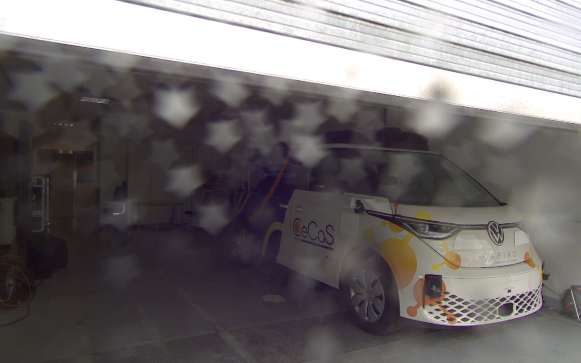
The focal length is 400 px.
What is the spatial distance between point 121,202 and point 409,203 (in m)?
8.84

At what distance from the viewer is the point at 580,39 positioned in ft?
6.15

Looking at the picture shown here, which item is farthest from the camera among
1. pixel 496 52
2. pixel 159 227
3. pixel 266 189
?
pixel 159 227

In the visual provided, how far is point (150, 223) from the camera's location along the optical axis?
10.7 meters

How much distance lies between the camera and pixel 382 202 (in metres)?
3.83

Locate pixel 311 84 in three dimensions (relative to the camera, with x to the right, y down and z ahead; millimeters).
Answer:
(62, -282, 1230)

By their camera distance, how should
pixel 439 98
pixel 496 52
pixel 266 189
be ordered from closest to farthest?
pixel 439 98
pixel 496 52
pixel 266 189

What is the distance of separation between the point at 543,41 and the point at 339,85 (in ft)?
3.67

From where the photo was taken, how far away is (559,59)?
1.76 m

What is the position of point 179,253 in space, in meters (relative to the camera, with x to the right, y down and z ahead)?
(-3.22, 2.00, 11.58)

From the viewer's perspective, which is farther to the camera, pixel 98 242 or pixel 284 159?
pixel 98 242

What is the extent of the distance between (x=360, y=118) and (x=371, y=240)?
269 cm

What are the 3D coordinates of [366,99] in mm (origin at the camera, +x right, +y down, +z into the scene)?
(224, -233, 1205)

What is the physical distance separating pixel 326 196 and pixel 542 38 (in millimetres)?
3032

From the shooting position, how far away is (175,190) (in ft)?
38.3

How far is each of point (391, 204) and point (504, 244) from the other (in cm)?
113

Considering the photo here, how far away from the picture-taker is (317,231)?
456 cm

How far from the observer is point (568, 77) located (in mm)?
1819

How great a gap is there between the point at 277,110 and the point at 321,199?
11.5ft

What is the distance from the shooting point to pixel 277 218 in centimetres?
538

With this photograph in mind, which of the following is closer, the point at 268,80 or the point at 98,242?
the point at 268,80

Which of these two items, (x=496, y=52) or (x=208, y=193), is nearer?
(x=496, y=52)

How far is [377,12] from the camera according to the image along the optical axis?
1.17 m
